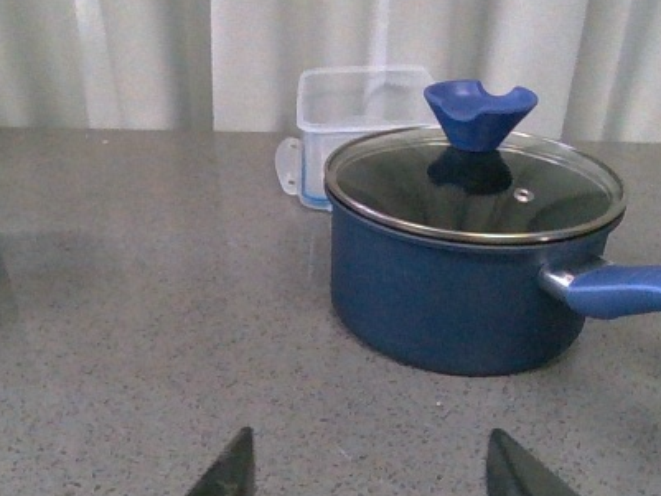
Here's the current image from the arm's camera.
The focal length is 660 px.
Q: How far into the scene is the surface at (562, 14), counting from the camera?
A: Around 67.6 cm.
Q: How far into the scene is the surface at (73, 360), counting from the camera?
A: Around 36.3 cm.
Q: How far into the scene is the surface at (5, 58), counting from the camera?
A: Around 72.4 cm.
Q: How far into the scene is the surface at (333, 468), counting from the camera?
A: Around 29.3 cm.
